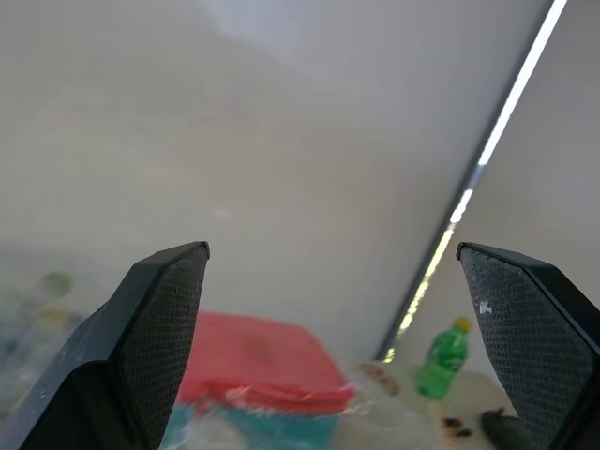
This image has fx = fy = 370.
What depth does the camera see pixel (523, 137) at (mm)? Approximately 865 mm.
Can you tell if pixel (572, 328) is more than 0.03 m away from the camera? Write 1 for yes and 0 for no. 1
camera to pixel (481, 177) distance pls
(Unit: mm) About 935 mm from the camera.
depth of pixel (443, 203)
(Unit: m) Its depth is about 0.963 m.
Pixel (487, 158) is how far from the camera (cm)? Around 92.7 cm.
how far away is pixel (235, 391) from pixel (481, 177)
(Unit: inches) It's about 32.3 in.
